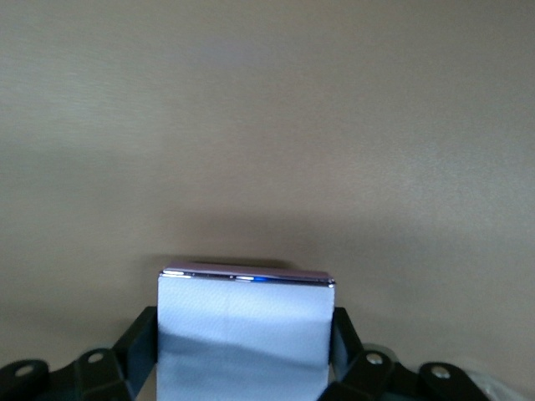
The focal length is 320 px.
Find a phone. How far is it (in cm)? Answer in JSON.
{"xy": [244, 332], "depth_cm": 13.8}
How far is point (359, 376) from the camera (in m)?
0.10
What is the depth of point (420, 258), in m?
0.17
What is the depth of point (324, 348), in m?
0.14
